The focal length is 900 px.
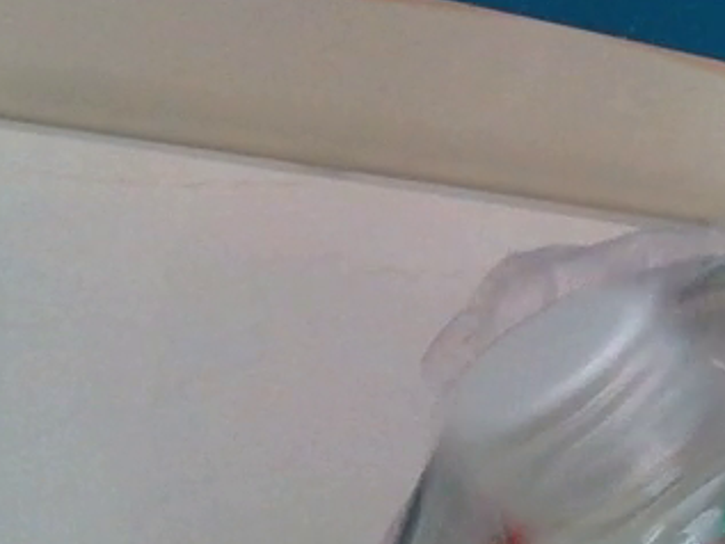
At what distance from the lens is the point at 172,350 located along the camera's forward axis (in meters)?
0.486

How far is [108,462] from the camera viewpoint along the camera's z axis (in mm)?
440

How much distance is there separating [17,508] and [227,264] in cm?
17.8

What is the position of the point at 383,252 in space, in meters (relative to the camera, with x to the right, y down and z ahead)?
(0.014, -0.012, 0.568)

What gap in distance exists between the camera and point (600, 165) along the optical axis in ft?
2.107

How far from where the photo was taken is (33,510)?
16.43 inches

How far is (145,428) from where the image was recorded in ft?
1.493

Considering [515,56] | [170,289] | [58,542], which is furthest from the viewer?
[515,56]

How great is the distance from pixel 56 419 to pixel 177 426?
5.7cm

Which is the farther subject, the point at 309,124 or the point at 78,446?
the point at 309,124

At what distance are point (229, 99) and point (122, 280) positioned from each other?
14.2 cm

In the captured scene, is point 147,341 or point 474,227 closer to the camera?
point 147,341

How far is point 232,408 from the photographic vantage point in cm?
47.4

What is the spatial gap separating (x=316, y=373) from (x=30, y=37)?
0.832ft

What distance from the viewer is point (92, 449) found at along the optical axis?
44.1 cm

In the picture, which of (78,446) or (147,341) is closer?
(78,446)

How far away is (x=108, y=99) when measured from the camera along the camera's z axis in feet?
1.880

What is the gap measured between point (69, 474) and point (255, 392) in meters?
0.100

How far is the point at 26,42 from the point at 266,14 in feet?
0.456

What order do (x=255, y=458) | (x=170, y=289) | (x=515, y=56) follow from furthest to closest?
(x=515, y=56), (x=170, y=289), (x=255, y=458)

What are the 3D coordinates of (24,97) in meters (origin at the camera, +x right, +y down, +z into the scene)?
(-0.205, -0.106, 0.568)

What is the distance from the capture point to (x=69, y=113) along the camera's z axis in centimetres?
57.9

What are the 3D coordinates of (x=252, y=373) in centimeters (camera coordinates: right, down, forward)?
(-5.8, 5.5, 49.0)
